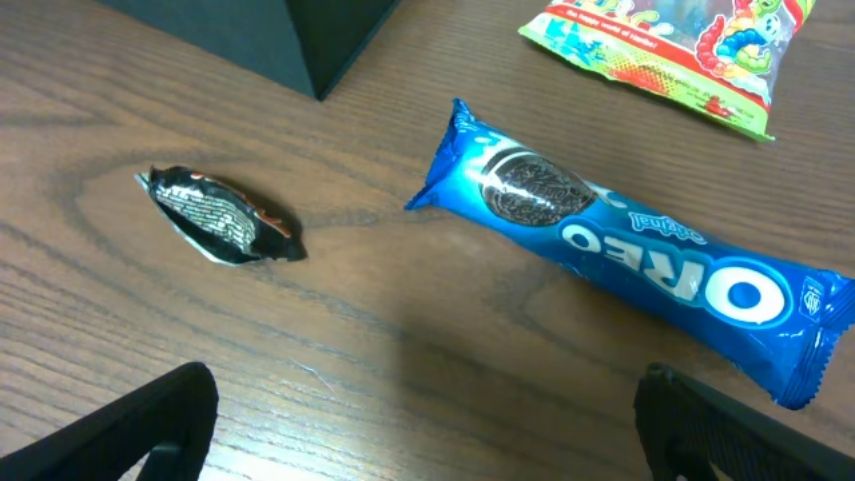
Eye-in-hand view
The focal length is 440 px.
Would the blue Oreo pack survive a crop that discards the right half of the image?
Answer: no
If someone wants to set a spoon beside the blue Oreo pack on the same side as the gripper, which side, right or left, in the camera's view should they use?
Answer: left
